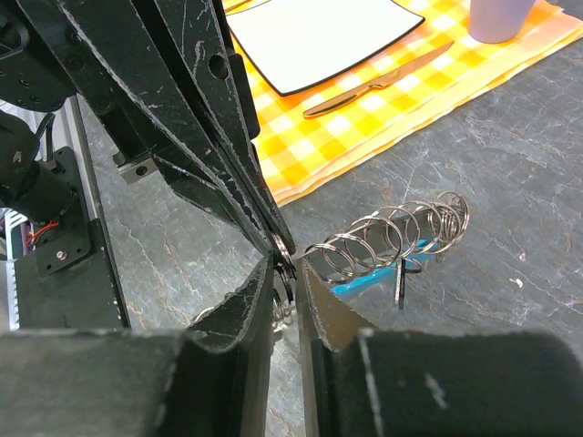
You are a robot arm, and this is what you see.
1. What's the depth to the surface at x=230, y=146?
142 millimetres.
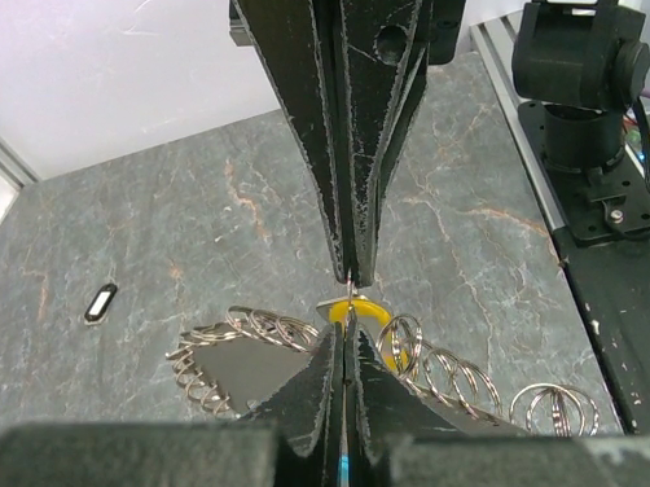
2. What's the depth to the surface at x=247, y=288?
491 millimetres.
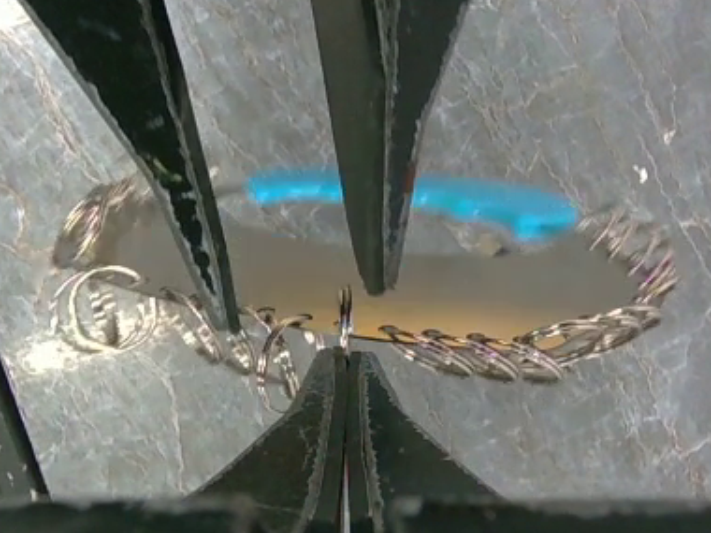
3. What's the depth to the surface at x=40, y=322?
358 millimetres.
